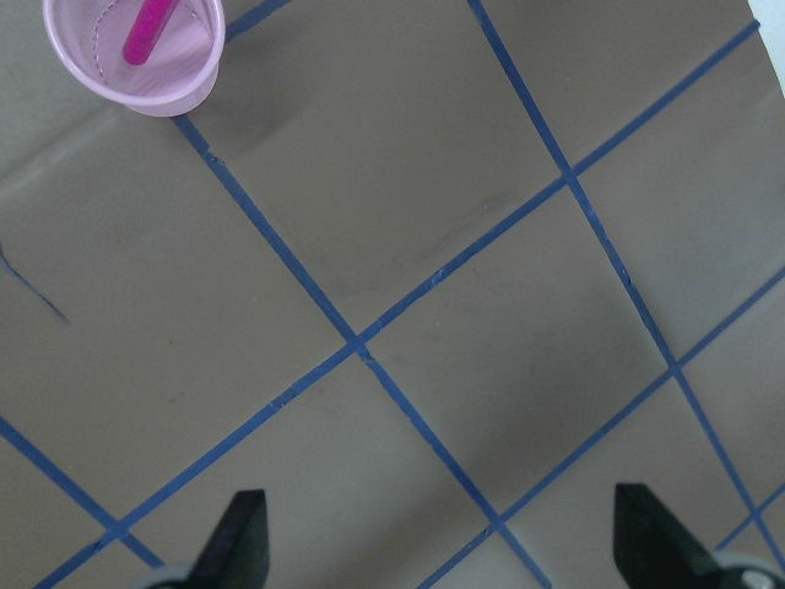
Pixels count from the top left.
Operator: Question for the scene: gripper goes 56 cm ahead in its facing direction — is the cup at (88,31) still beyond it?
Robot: No.
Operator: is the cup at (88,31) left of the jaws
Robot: Yes.
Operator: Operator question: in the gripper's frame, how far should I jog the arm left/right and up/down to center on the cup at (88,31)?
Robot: 22.7 cm left, then 21.4 cm up.
